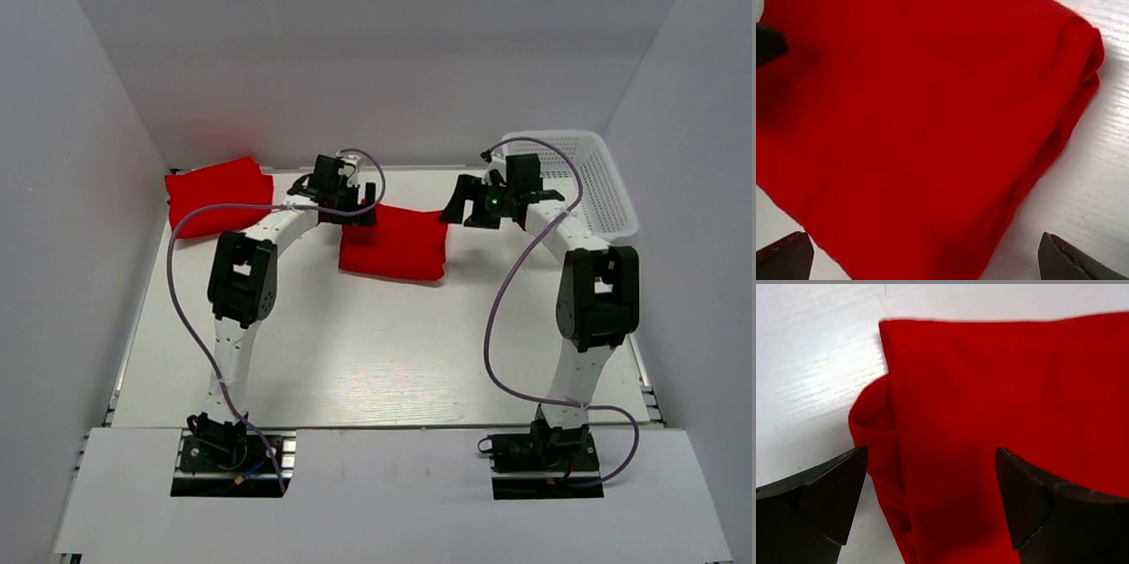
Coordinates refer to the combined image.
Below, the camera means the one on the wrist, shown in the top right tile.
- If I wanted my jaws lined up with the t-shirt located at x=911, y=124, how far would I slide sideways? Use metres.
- Left by 0.012 m.
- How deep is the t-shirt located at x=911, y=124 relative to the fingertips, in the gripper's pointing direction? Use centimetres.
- 10.2 cm.
